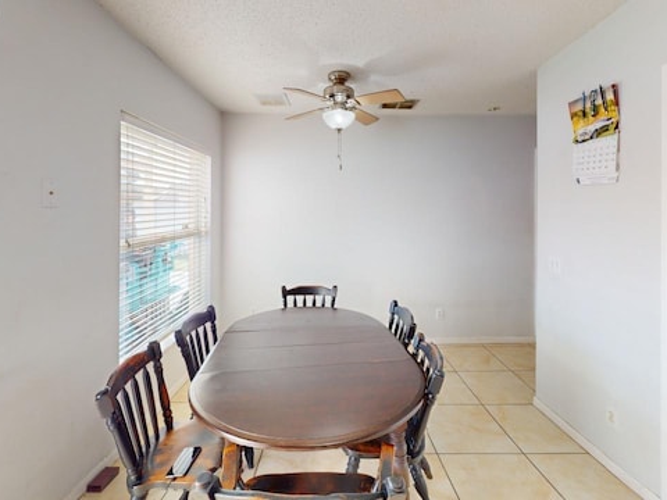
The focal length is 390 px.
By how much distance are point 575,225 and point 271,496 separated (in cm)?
248

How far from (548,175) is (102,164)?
2915 mm

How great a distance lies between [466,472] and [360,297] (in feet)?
8.02

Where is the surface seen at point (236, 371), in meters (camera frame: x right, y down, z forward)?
(-0.43, 0.55, 1.77)

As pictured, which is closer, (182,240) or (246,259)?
(182,240)

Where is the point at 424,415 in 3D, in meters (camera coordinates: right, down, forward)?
(0.37, 0.67, 1.59)

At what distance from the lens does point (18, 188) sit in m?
1.64

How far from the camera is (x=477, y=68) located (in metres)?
3.03

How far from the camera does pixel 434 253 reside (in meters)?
4.51

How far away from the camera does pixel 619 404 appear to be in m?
2.17

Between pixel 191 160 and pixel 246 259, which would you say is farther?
pixel 246 259

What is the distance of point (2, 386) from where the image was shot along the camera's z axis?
1570 millimetres

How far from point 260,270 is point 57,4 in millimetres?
3025

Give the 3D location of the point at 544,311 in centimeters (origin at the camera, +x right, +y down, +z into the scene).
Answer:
(158, 46, 291)

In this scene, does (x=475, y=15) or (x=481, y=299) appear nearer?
(x=475, y=15)

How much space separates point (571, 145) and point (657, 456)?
1816 millimetres

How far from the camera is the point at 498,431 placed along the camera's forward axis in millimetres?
2659

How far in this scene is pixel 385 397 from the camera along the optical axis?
1504mm

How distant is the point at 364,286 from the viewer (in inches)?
178

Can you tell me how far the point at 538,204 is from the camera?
296 centimetres

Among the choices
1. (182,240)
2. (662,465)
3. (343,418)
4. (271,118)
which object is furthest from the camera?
(271,118)

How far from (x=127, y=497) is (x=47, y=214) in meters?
1.47

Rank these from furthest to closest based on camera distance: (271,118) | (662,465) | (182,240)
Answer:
1. (271,118)
2. (182,240)
3. (662,465)
